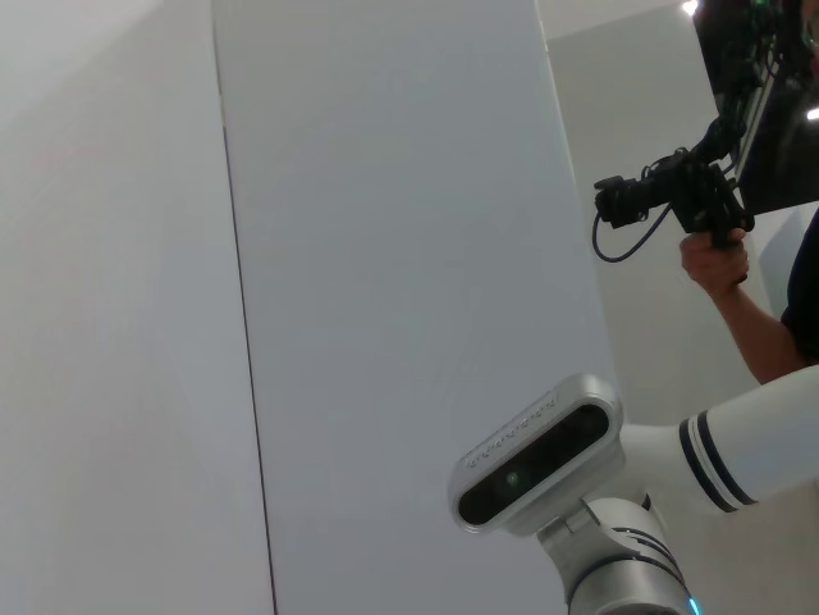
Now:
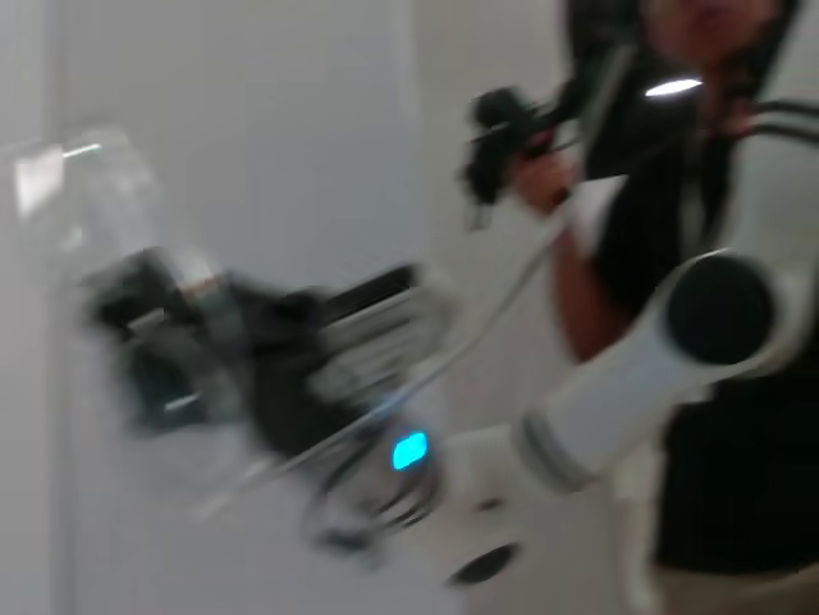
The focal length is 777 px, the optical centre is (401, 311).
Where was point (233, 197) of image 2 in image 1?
[402, 278]
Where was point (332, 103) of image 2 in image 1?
[492, 176]
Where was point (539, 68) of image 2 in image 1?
[689, 110]
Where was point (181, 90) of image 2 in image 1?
[346, 180]
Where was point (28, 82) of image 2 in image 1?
[212, 189]
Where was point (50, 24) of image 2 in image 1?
[227, 133]
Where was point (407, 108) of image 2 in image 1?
[569, 173]
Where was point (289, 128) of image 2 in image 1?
[452, 206]
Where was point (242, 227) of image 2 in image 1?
[412, 306]
